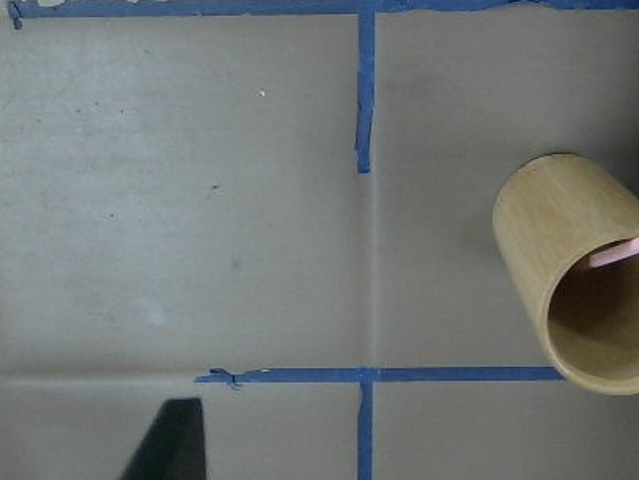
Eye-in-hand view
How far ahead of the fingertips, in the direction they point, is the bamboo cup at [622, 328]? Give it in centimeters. ~21.8 centimeters.
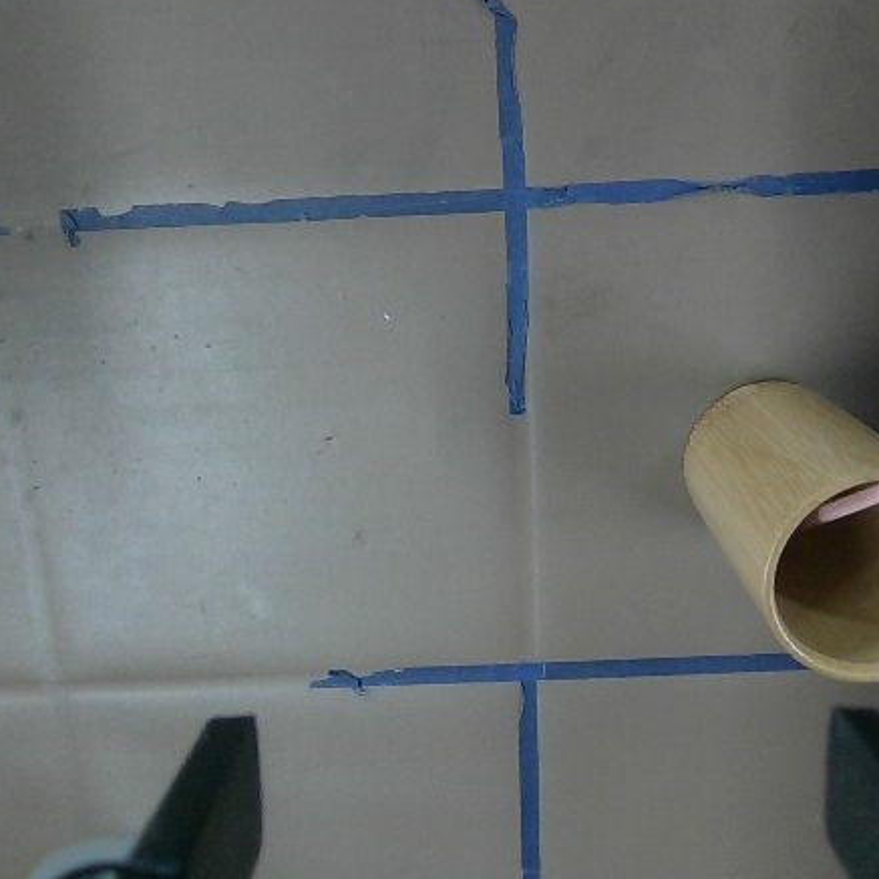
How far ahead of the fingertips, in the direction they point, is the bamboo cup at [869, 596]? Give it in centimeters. ~21.7 centimeters.
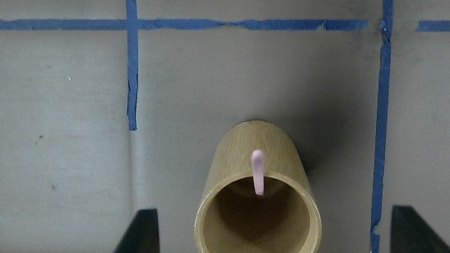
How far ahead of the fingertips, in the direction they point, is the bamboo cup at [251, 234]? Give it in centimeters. ~14.2 centimeters.
